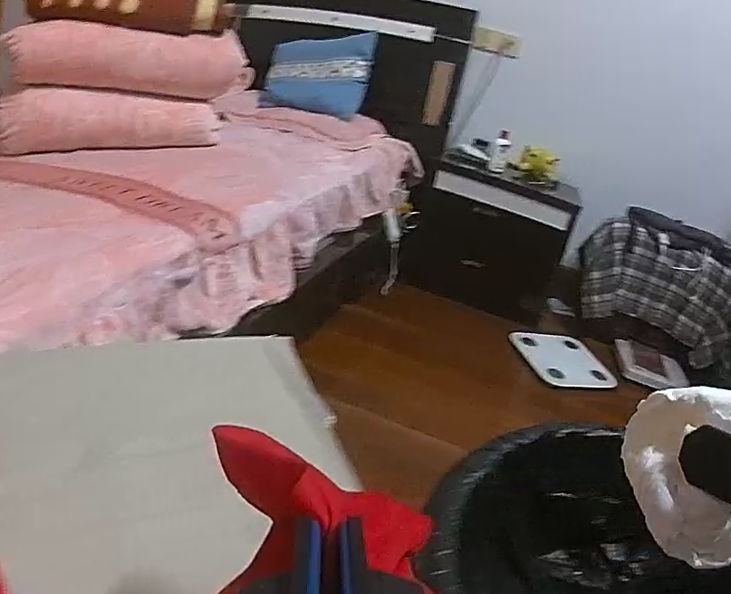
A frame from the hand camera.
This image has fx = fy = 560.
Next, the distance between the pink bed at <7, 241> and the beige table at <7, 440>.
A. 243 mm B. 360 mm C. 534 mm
C. 534 mm
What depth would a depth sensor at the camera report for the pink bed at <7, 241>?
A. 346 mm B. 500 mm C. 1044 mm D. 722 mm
D. 722 mm
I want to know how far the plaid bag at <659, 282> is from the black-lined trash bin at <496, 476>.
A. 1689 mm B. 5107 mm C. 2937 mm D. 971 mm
A. 1689 mm
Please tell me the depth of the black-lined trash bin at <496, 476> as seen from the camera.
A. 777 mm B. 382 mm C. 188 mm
B. 382 mm
